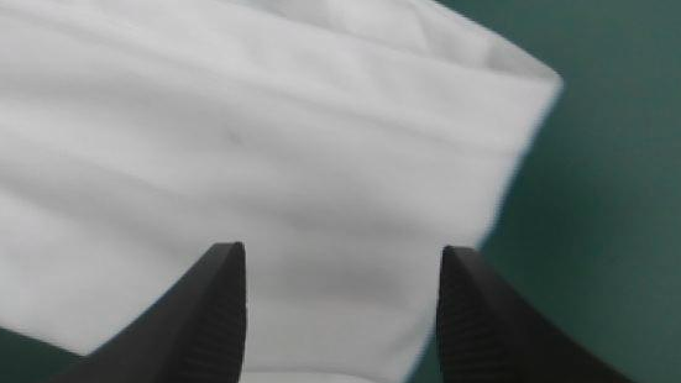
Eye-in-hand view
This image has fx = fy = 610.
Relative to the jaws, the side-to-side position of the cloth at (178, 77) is 0.058 m to the left.
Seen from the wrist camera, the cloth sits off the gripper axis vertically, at 0.013 m up.
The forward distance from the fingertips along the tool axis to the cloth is 0.109 m.
